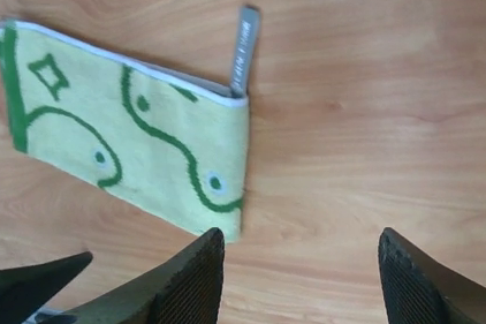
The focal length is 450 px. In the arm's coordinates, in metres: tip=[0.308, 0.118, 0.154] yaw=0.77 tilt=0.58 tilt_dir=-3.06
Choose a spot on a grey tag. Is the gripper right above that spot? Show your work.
Grey tag: pixel (243, 47)
Going straight down, the gripper lands at: (410, 110)
Error right in the picture: about -0.107 m
Error up in the picture: about 0.026 m
Picture right, in the arm's axes = (cos(yaw), sin(yaw)) = (cos(0.77), sin(0.77)) = (0.718, 0.696)
Picture up, in the arm's axes = (-sin(yaw), cos(yaw)) = (-0.696, 0.718)
Move = error right * picture right + error up * picture up = -0.107 * (0.718, 0.696) + 0.026 * (-0.696, 0.718) = (-0.095, -0.056) m
New position = tip + move = (0.308, 0.118) + (-0.095, -0.056) = (0.213, 0.062) m
Distance to move = sqrt((-0.095)^2 + (-0.056)^2) = 0.110 m
Lined up (within 0.02 m)? 0.110 >= 0.02, so no
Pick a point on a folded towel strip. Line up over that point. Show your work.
Folded towel strip: pixel (131, 135)
Going straight down, the gripper lands at: (410, 110)
Error right in the picture: about -0.206 m
Error up in the picture: about -0.047 m
Picture right, in the arm's axes = (cos(yaw), sin(yaw)) = (cos(0.77), sin(0.77)) = (0.718, 0.696)
Picture up, in the arm's axes = (-sin(yaw), cos(yaw)) = (-0.696, 0.718)
Move = error right * picture right + error up * picture up = -0.206 * (0.718, 0.696) + (-0.047) * (-0.696, 0.718) = (-0.115, -0.177) m
New position = tip + move = (0.308, 0.118) + (-0.115, -0.177) = (0.193, -0.059) m
Distance to move = sqrt((-0.115)^2 + (-0.177)^2) = 0.211 m
Lined up before the move (within 0.02 m)? 0.211 >= 0.02, so no
